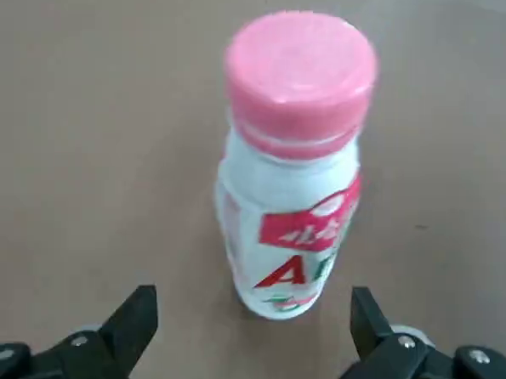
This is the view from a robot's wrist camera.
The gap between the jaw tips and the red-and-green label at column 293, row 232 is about 53 mm.
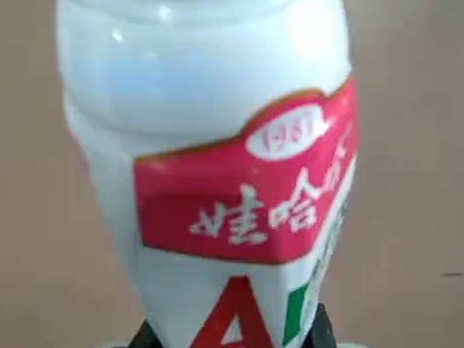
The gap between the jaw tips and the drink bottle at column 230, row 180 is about 110 mm.
